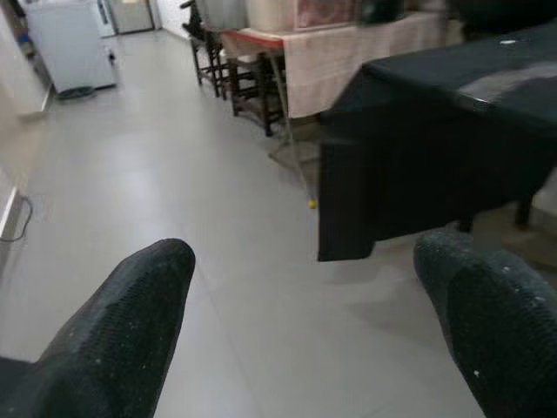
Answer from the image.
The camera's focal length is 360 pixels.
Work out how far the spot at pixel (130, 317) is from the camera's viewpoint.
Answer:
67 mm.
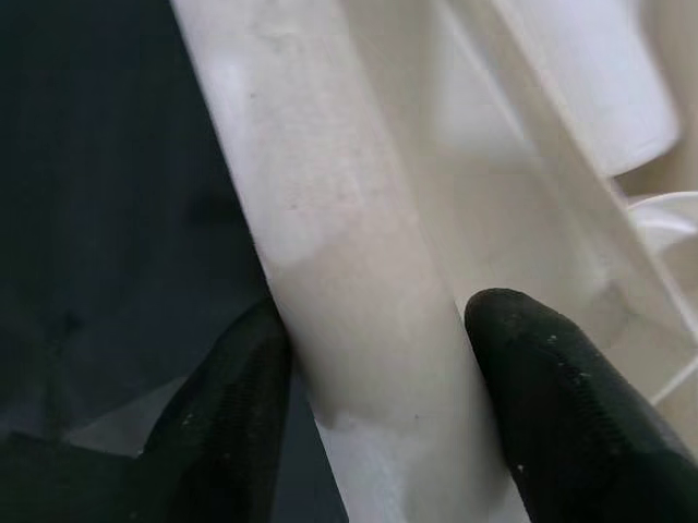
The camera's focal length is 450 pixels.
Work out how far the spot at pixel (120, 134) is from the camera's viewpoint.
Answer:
144 mm.
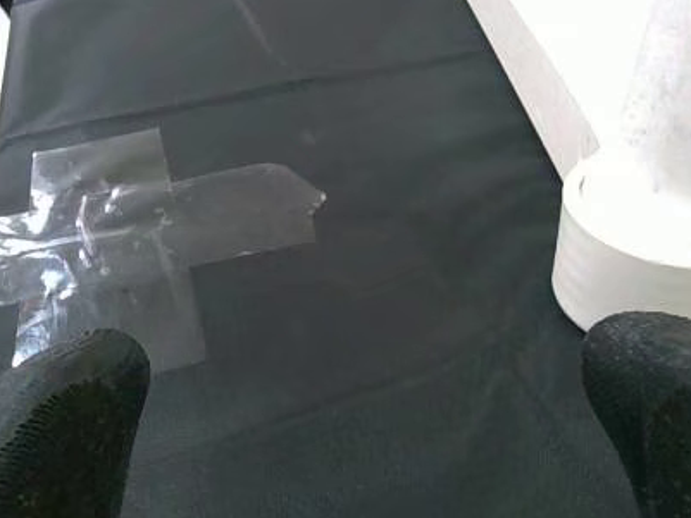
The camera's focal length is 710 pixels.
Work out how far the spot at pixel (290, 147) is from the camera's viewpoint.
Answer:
294 mm.
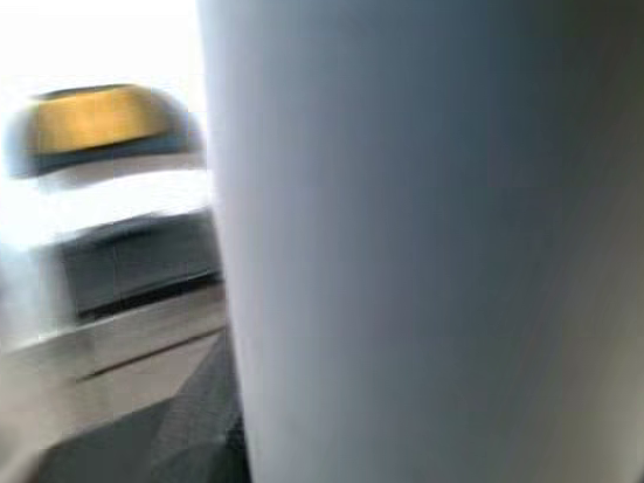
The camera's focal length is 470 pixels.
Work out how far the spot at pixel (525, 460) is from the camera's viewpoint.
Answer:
56 mm.
